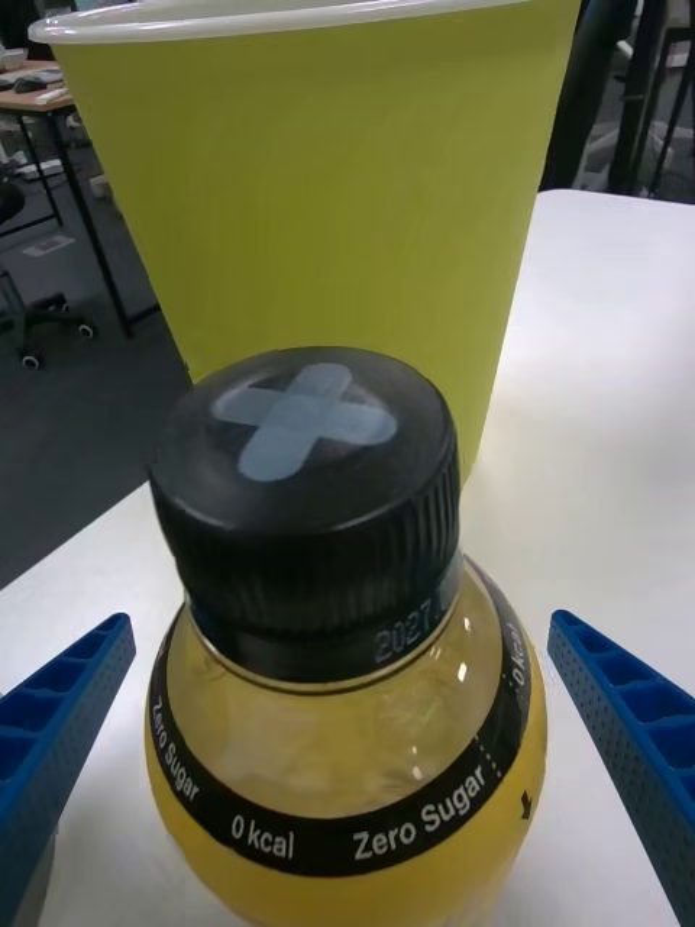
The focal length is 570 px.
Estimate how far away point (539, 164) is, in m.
0.218
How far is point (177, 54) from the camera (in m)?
0.149
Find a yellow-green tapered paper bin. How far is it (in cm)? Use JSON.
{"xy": [398, 178], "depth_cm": 17.7}
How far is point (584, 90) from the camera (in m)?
1.016
